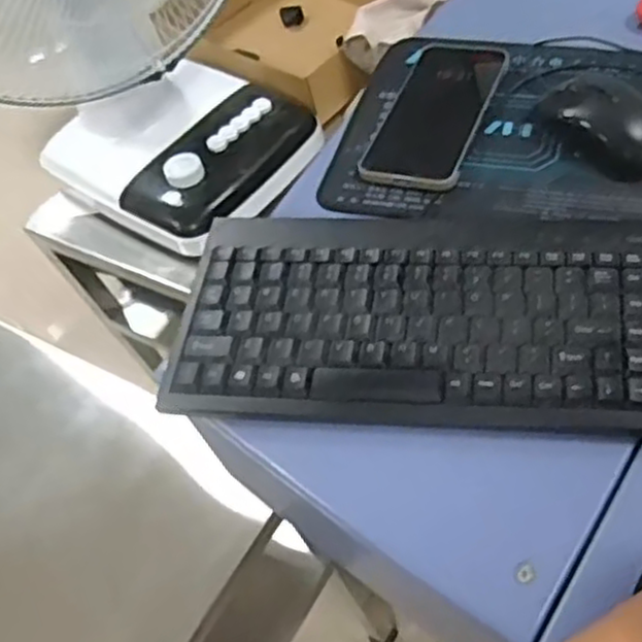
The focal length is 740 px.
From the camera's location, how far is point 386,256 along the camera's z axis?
47.5 centimetres

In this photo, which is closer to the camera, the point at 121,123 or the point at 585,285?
the point at 585,285

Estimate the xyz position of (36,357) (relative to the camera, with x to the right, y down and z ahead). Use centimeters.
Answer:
(-32.6, 4.3, 94.4)

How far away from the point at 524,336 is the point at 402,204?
159mm

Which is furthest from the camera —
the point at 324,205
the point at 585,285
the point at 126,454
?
the point at 126,454

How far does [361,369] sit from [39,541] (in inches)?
20.01

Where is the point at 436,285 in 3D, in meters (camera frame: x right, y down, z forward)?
(0.074, -0.022, 0.456)

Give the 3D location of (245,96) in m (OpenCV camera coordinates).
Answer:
(-0.093, -0.301, 1.030)

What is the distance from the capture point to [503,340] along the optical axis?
42.5 cm

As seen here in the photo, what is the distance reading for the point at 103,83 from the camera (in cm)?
95.1

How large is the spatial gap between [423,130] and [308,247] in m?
0.141

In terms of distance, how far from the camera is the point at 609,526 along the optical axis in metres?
0.369

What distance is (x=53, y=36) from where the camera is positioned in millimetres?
894

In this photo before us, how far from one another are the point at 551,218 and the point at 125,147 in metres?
0.657

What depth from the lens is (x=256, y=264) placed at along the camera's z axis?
1.631 ft

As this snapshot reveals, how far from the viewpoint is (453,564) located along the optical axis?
14.76 inches

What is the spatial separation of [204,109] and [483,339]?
0.701 meters

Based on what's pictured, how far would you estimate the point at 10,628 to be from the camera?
731 millimetres

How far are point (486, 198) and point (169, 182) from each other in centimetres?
51.3

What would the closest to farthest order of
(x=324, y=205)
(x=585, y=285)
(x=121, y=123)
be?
(x=585, y=285), (x=324, y=205), (x=121, y=123)

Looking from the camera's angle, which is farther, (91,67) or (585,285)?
(91,67)

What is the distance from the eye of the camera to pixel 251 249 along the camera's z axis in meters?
0.503

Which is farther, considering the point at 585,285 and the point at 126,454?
the point at 126,454
